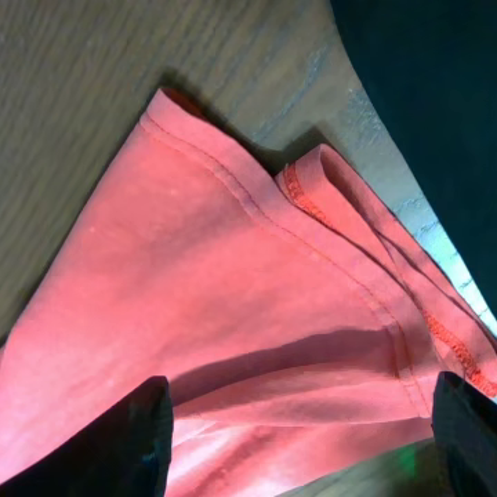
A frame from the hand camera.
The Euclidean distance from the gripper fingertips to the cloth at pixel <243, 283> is 12.8cm.
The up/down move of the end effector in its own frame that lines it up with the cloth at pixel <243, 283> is 3.6cm down.
